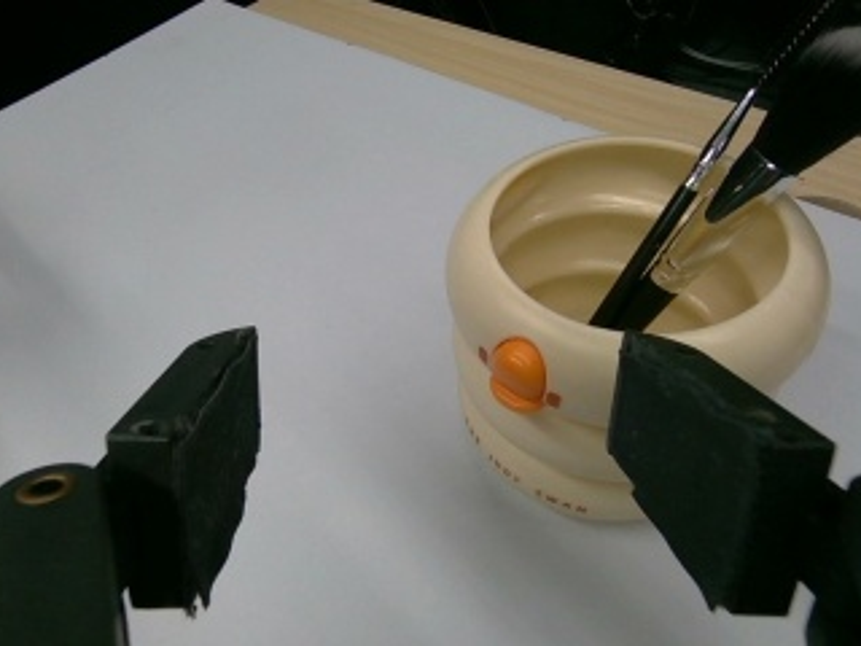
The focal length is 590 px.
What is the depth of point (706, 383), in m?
0.079
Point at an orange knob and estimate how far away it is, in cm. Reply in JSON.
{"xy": [517, 372], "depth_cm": 15.0}
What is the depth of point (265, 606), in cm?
21.1
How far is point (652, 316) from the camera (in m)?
0.184
